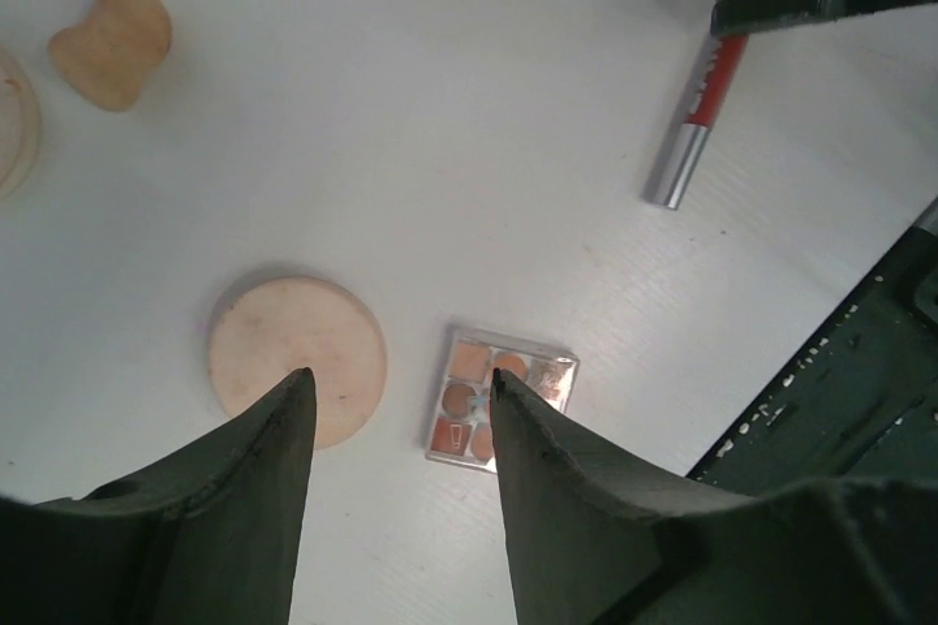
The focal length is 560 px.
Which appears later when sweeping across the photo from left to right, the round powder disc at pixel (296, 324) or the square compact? The square compact.
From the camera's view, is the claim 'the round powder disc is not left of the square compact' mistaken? Yes.
